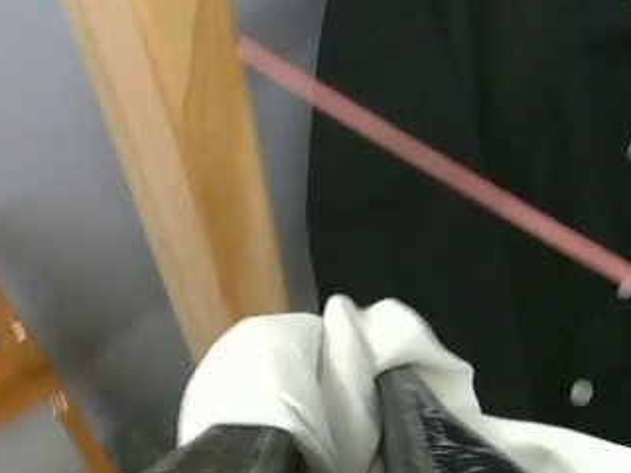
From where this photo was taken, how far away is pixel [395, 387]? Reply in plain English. I'd say 12.2 cm.
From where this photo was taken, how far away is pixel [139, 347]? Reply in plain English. I'd say 57.6 cm.
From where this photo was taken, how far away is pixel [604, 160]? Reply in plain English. I'd say 36.8 cm.
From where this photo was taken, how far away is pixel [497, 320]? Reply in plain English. I'd say 37.5 cm.
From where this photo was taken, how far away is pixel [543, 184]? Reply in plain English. I'd say 37.6 cm.
